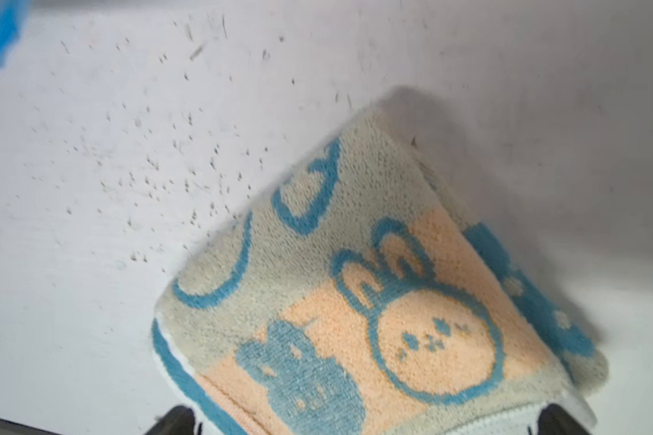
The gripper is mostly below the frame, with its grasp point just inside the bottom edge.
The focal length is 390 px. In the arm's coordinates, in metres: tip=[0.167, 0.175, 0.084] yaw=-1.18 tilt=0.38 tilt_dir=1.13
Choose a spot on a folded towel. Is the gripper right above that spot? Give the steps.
Folded towel: at (373, 317)
Spot straight below the gripper: (404, 325)
Gap right in the picture ~ -0.011 m
Gap up in the picture ~ 0.001 m
Picture right, in the arm's axes = (cos(yaw), sin(yaw)) = (cos(-1.18), sin(-1.18)) = (0.381, -0.925)
Picture up, in the arm's axes = (-sin(yaw), cos(yaw)) = (0.925, 0.381)
Move = gap right * picture right + gap up * picture up = -0.011 * (0.381, -0.925) + 0.001 * (0.925, 0.381) = (-0.003, 0.011) m
New position = tip + move = (0.167, 0.175) + (-0.003, 0.011) = (0.164, 0.186) m
Length of the move = sqrt((-0.003)**2 + 0.011**2) = 0.011 m
Lined up (within 0.02 m)? 0.011 < 0.02, so yes
